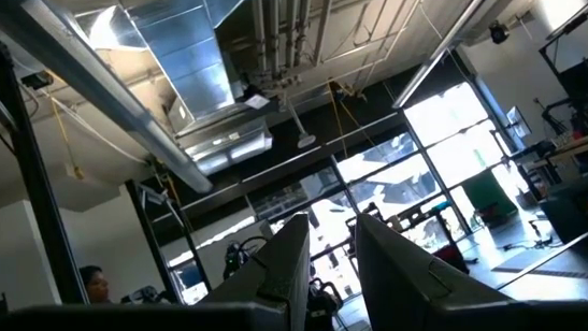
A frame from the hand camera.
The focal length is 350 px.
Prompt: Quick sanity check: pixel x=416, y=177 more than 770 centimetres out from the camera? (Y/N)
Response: N

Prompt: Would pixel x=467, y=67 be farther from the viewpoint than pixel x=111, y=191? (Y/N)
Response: Y

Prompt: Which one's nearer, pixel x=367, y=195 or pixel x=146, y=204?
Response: Pixel x=146, y=204

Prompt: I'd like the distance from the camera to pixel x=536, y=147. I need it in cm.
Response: 400 centimetres

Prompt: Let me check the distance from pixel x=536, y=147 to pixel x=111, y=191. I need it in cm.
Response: 502 centimetres

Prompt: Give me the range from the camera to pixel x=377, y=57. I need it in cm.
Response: 442 centimetres

